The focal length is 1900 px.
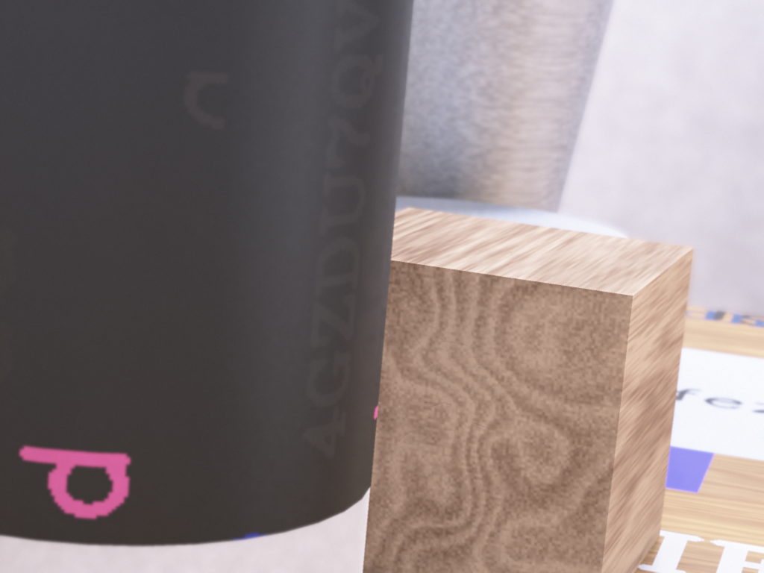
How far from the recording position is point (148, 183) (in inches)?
7.06

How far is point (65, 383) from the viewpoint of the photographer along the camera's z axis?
18.3 centimetres

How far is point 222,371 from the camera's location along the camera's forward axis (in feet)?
0.610

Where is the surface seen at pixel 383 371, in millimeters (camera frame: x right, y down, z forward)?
(0, 13, 290)

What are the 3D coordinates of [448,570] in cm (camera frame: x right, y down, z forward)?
(1.0, 4.4, 29.2)

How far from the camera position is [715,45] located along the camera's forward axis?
2.564 meters

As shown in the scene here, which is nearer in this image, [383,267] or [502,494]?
[383,267]

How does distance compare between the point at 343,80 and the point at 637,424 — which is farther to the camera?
the point at 637,424

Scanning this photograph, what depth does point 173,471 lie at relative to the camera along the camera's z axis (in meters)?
0.186

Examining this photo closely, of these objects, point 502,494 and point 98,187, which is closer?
point 98,187

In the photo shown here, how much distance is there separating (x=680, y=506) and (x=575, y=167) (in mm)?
2316

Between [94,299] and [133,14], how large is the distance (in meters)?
0.027

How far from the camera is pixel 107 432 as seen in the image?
184mm

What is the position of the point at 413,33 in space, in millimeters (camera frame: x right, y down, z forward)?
(8, -63, 475)

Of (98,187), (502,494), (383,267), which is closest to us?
(98,187)

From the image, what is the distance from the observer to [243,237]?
184 mm

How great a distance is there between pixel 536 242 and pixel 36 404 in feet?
0.476

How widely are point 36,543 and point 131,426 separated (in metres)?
0.015

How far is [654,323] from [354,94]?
11.9cm

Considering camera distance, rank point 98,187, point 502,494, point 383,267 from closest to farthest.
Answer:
point 98,187 < point 383,267 < point 502,494

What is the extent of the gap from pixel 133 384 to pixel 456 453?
112mm

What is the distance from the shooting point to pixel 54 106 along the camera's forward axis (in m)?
0.177

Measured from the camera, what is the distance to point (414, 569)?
11.56 inches
